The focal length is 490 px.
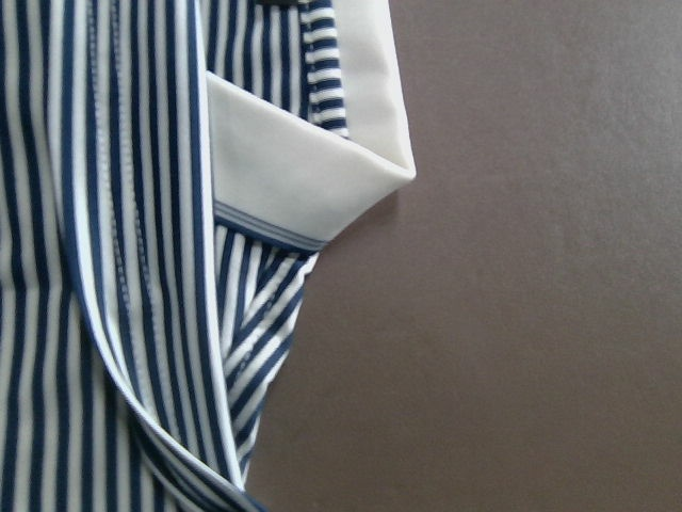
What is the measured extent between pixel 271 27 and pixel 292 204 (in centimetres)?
6.1

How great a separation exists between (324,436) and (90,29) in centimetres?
14.2

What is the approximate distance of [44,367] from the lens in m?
0.14

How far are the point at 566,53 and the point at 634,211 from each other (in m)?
0.06

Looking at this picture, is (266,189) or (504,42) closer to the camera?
(266,189)

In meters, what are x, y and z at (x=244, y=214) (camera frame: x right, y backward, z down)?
(-0.030, -0.152, -0.012)

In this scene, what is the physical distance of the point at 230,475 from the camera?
0.14 m

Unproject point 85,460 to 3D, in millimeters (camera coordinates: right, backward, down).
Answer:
(-72, -137, 58)

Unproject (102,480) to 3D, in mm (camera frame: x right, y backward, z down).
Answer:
(-67, -137, 63)

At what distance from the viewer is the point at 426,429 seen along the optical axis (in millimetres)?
160

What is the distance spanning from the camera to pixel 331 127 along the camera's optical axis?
160 millimetres

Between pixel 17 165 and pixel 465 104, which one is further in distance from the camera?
pixel 465 104

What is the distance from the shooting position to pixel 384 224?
166 millimetres

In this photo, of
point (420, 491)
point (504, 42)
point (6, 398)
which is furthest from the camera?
point (504, 42)

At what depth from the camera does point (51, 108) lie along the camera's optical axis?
0.14m

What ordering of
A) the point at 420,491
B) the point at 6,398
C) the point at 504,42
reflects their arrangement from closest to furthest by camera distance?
the point at 6,398, the point at 420,491, the point at 504,42

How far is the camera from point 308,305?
15.9 centimetres

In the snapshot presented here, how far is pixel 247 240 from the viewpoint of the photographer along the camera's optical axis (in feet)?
0.50

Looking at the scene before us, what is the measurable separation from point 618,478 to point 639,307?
0.06m

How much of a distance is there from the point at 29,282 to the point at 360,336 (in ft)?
0.33

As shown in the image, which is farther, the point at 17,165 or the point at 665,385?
the point at 665,385

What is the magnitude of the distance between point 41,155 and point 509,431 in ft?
0.56

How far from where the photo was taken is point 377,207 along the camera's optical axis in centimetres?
16.7
